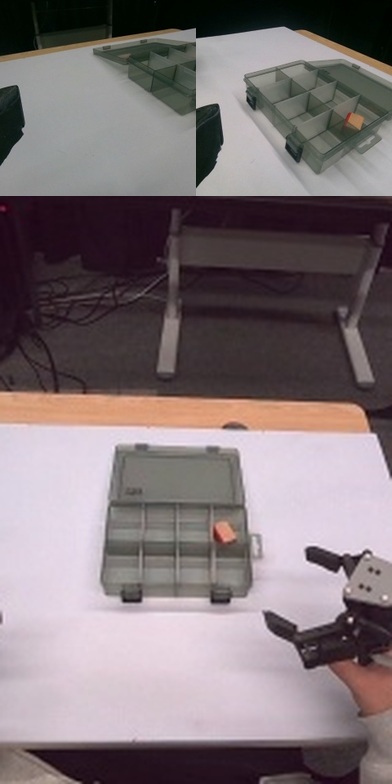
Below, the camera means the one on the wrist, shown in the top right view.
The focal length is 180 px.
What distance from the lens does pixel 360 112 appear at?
0.290 metres

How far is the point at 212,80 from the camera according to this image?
0.362 metres

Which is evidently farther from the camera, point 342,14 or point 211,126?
point 342,14

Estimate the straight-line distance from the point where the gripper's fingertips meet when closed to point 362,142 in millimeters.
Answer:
128

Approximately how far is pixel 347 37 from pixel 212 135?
1613 mm

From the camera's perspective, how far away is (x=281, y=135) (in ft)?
0.839

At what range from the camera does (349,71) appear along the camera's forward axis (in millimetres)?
415

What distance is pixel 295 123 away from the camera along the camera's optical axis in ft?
0.904

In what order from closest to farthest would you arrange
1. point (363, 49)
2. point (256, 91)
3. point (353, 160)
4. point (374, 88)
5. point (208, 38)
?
1. point (353, 160)
2. point (256, 91)
3. point (374, 88)
4. point (208, 38)
5. point (363, 49)

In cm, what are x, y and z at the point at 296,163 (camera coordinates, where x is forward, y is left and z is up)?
(21.8, -0.4, -8.0)

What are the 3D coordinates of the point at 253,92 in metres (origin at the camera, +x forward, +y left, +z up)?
(0.278, 0.063, 0.008)

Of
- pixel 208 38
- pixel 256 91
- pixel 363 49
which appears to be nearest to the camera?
pixel 256 91

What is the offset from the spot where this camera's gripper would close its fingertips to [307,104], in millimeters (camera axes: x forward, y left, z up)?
(174, -14, -3)

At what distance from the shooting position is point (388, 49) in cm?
142.6

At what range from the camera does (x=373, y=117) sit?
271mm

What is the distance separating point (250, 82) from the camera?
0.942ft

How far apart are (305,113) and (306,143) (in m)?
0.101

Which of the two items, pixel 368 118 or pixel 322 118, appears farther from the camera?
pixel 368 118

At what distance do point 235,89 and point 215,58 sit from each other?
15.7cm

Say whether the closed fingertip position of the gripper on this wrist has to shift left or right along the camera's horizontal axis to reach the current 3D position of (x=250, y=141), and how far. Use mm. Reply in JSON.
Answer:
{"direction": "left", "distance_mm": 67}

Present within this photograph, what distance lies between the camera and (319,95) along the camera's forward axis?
0.296m

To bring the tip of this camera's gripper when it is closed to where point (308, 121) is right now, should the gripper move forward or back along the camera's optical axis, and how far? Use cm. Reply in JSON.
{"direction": "forward", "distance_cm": 11.0}

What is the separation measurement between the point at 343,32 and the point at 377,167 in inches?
58.10

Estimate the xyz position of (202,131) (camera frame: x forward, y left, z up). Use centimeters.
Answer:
(7.0, 3.6, -1.3)

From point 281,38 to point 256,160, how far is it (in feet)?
1.542

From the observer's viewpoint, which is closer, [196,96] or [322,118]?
[322,118]

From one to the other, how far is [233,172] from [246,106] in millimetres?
121
